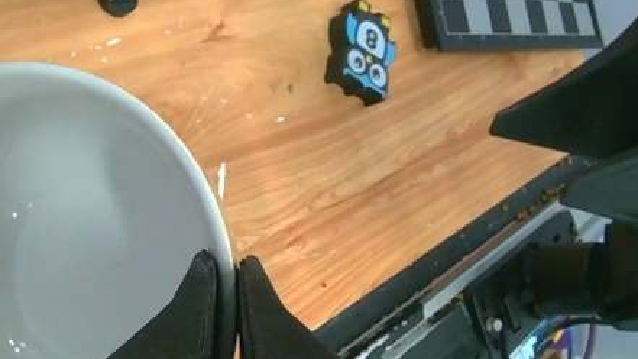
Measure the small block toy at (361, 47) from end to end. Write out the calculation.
True size ≈ 7.3 cm
Edge pixels: (357, 96), (366, 1)
Apparent size = √((366 - 357)² + (96 - 1)²) = 95 px
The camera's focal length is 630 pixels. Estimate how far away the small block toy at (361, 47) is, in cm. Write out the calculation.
Distance = focal length · true size / apparent size = 630 · 7.3 / 95 = 48.4 cm
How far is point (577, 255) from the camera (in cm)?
51.5
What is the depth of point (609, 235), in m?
0.491
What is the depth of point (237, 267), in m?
0.131
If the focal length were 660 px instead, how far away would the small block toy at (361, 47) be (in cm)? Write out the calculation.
Distance = focal length · true size / apparent size = 660 · 7.3 / 95 = 50.7 cm
